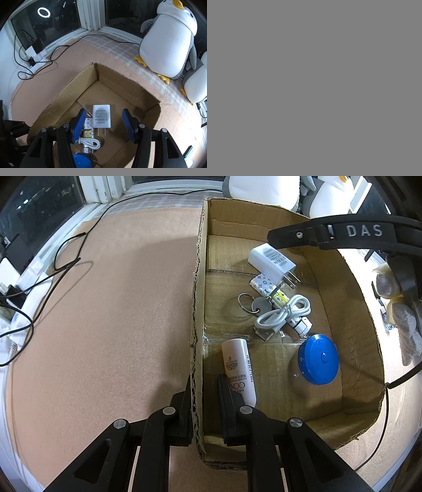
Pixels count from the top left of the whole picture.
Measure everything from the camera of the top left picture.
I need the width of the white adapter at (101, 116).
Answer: 0.034 metres
